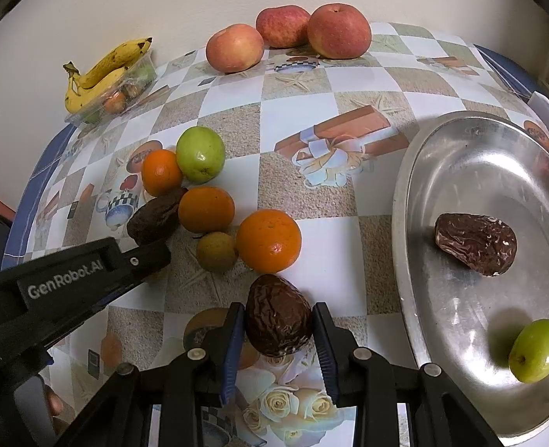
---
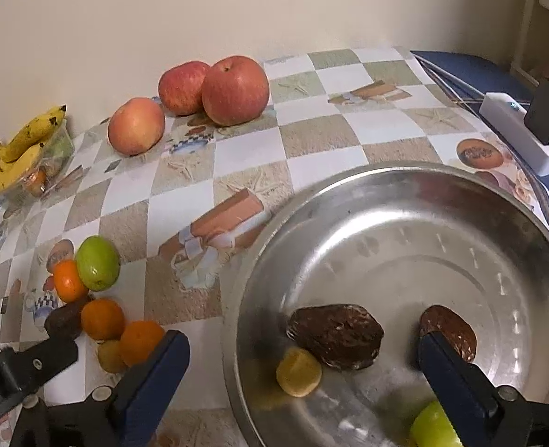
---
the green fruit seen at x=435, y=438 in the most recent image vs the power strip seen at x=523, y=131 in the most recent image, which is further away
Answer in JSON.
{"answer": "power strip"}
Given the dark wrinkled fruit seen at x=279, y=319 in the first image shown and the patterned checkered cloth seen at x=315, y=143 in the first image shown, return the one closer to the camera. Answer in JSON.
{"answer": "dark wrinkled fruit"}
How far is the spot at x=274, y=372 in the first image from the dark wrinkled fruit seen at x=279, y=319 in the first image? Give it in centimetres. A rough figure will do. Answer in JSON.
{"answer_cm": 4}
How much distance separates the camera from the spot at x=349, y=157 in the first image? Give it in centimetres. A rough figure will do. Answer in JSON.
{"answer_cm": 16}
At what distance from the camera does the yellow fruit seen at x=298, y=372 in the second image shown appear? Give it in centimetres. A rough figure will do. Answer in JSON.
{"answer_cm": 14}
